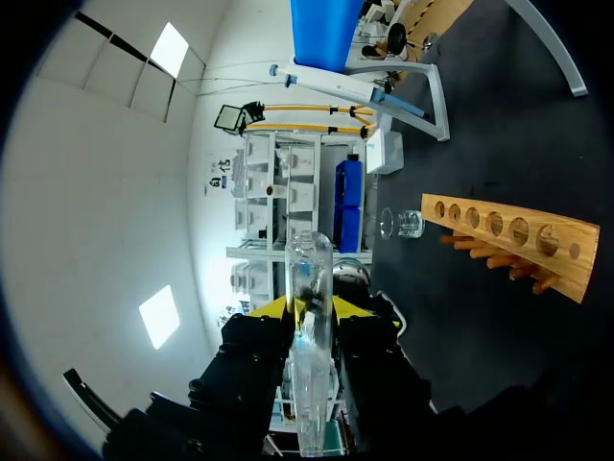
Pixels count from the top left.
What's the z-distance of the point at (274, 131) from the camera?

170.3 cm

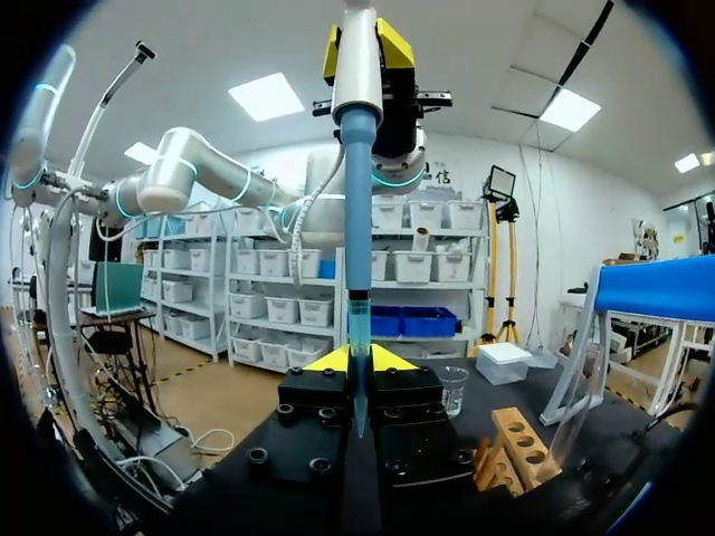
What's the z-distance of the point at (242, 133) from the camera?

230.2 cm

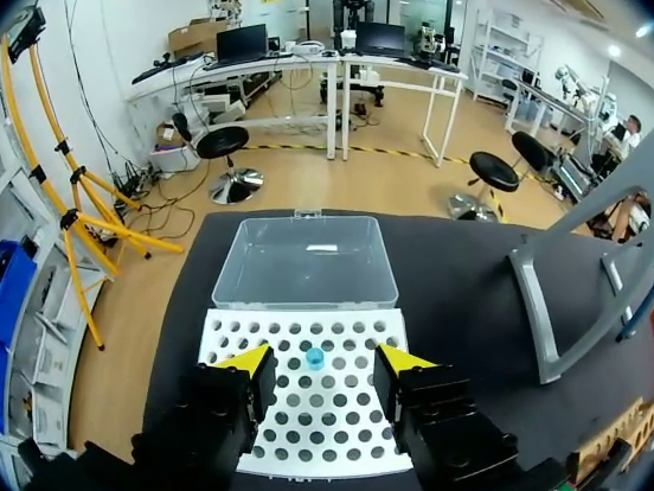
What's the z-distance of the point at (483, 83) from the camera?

286.9 cm

